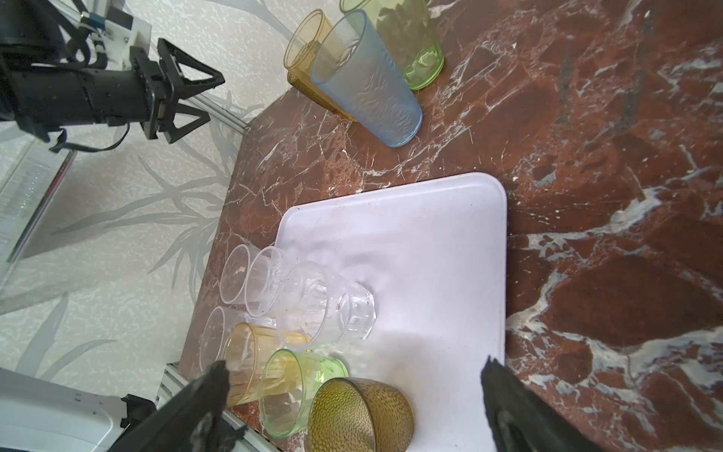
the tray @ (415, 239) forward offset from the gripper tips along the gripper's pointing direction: 199 mm
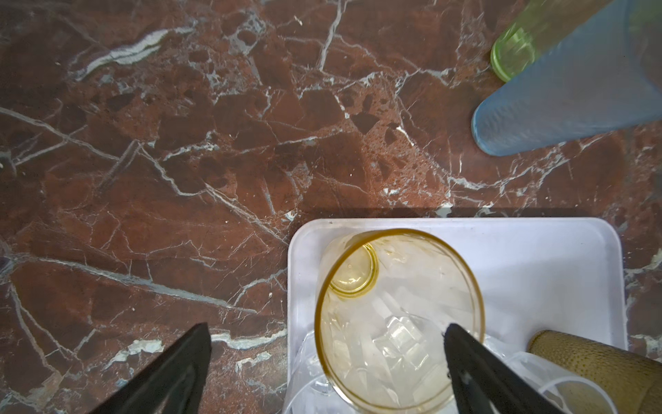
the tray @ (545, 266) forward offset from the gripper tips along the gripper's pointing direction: 148 mm
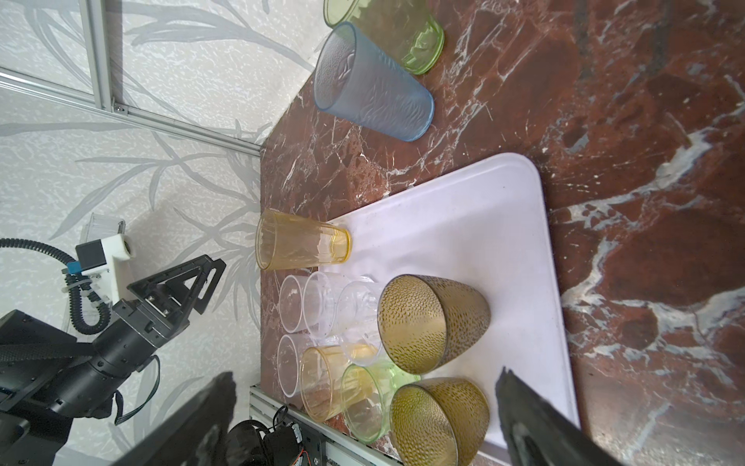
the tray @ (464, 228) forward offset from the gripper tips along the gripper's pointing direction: 205 mm
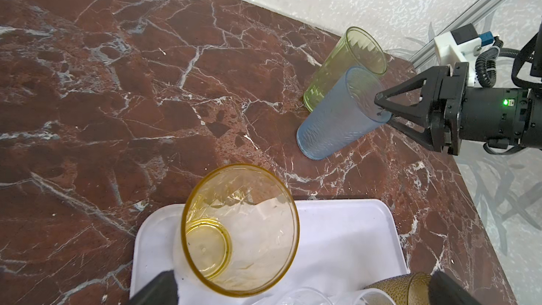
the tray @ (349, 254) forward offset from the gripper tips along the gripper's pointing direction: 206 mm
